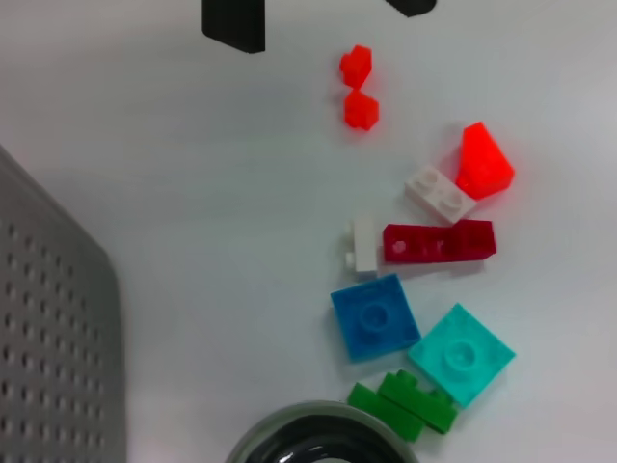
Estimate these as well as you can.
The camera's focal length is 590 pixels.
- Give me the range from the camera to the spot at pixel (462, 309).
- Approximately 10.0 in.
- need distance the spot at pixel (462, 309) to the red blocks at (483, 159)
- Best guess: 2.9 in.
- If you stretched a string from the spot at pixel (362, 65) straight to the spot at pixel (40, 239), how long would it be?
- Roughly 7.2 in.
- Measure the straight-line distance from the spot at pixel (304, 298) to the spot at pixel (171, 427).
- Just about 3.2 in.
